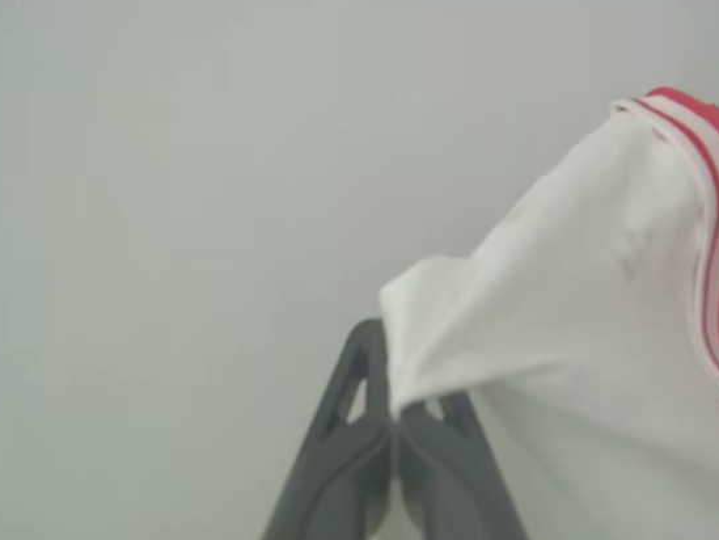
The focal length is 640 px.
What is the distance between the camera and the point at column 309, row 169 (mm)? 411 millimeters
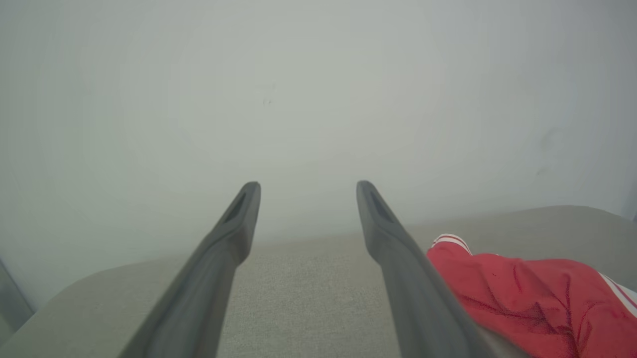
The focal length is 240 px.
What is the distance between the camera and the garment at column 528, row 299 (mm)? 239 millimeters
